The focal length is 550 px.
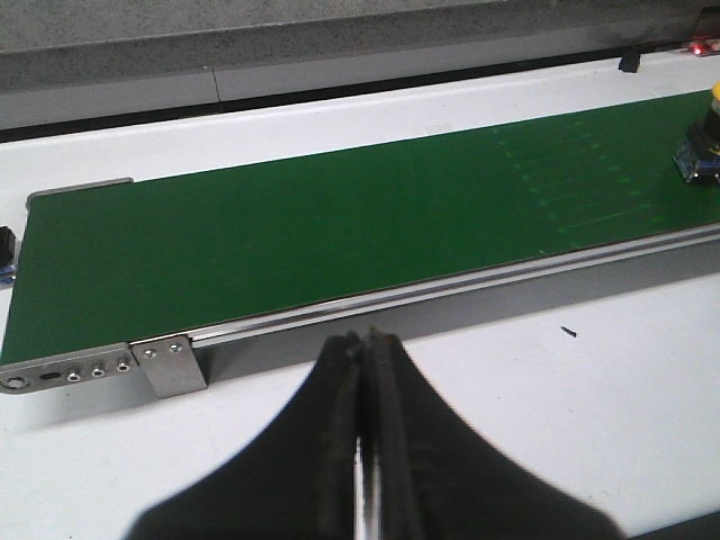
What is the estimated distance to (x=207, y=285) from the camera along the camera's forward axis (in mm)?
368

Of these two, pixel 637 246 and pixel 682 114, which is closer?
pixel 637 246

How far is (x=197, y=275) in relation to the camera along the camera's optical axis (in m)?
0.374

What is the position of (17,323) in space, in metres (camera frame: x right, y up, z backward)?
(-0.214, -0.049, -0.347)

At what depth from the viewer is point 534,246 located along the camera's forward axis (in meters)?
0.390

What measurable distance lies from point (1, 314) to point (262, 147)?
0.273m

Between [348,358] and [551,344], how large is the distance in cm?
34.9

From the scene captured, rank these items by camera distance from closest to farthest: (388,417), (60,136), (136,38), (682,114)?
(388,417) → (682,114) → (136,38) → (60,136)

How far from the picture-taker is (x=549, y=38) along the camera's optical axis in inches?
25.75

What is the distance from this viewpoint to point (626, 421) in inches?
14.92

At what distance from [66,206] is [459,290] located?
29.6 centimetres

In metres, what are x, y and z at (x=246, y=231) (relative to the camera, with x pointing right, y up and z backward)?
(-0.083, 0.010, -0.400)

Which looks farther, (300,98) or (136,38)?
(300,98)

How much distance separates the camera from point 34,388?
337mm

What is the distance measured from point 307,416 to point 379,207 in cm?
33.8

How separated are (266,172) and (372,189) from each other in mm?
87

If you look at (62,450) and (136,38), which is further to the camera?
(136,38)

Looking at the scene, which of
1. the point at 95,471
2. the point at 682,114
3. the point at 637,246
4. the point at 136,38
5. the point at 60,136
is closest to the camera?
the point at 95,471

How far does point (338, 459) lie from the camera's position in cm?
7.3

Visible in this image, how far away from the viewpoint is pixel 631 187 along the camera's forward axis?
429mm

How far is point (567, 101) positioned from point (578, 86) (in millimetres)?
37

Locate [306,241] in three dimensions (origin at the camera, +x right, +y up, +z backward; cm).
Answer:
(-3.9, 0.3, -39.4)

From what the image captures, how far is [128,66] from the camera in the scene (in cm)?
54.4
